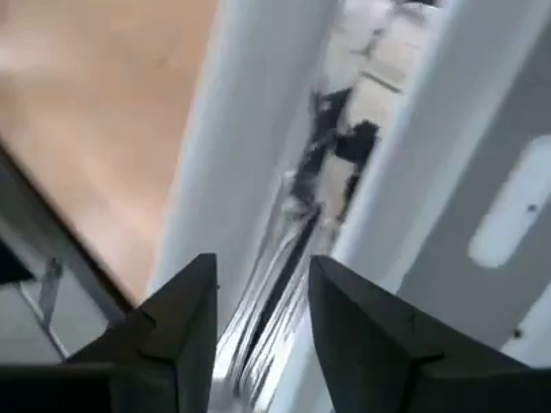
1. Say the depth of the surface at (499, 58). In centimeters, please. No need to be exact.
I'd say 13 cm.
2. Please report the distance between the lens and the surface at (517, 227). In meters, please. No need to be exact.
That's 0.14 m.
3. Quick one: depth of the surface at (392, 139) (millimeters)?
Close to 121 mm.
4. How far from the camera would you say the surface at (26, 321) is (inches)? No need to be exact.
89 in.
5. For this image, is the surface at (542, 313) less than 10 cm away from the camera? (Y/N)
N
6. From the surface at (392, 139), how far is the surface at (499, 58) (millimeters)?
They're about 40 mm apart.
